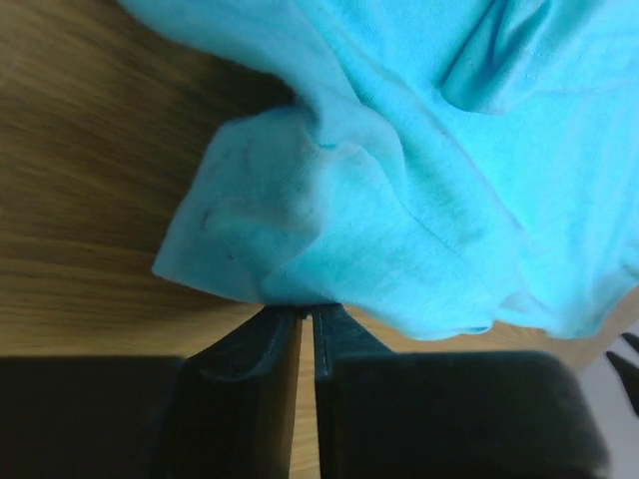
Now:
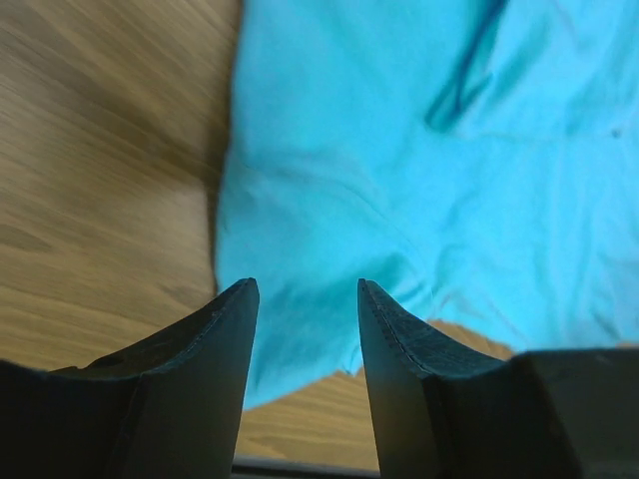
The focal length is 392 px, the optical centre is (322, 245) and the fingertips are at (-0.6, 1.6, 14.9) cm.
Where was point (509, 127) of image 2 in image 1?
[566, 78]
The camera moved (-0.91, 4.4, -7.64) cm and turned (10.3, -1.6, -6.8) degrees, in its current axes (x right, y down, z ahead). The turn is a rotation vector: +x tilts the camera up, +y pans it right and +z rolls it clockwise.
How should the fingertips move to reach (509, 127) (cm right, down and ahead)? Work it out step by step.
Match in image 1: (566, 78)
Lens distortion: small
Corrected for the turn = (566, 78) rotated by (-10.3, 1.6, 6.8) degrees = (582, 183)
Parallax in x = 582 - 509 = 73 px
Pixels from centre = 582 - 322 = 260 px
Depth = (focal length * move right - pixels from centre * move ahead) / parallax = (392 * (-0.91) - 260 * (-7.64)) / 73 = (-356.72 - (-1986.4)) / 73 = 1629.68 / 73 = 22.3 cm
Right of the camera ~ 10.8 cm
Down from the camera ~ -6.8 cm
From the fingertips = (right, down, depth) - fingertips = (10.8, -6.8, 22.3) - (-0.6, 1.6, 14.9) = (11.4, -8.4, 7.4) cm
Is that point where the fingertips would close? no
